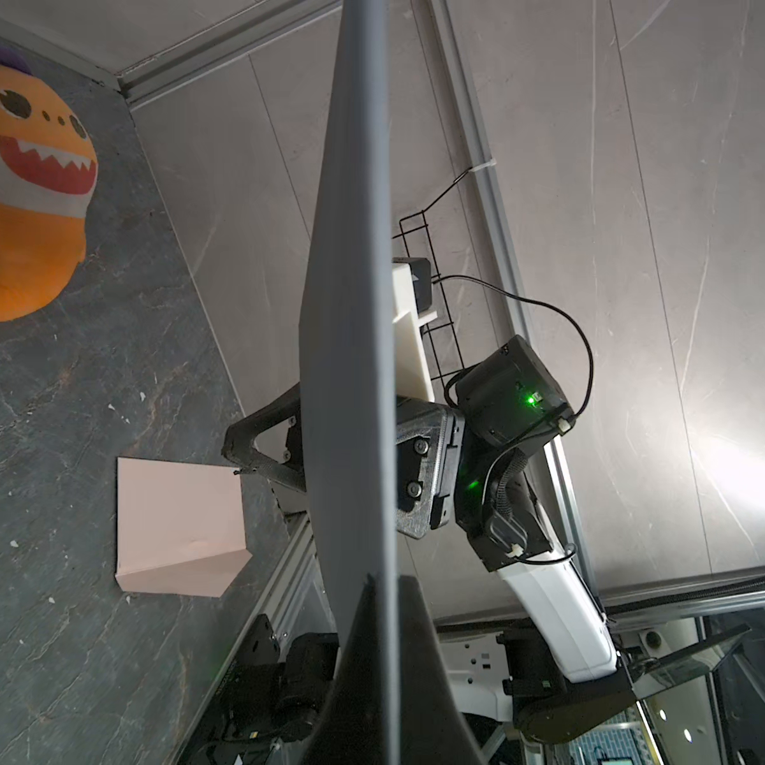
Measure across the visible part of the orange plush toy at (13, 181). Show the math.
True size ≈ 22.0 cm
Opposite edges: (9, 319), (17, 53)
Size in the image = √((17 - 9)² + (319 - 53)²) = 266 px
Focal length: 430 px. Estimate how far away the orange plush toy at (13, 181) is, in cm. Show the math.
Depth = focal length · true size / size in the image = 430 · 22.0 / 266 = 35.6 cm
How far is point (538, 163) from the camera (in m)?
0.637
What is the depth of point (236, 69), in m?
0.671
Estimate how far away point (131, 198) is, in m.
0.592
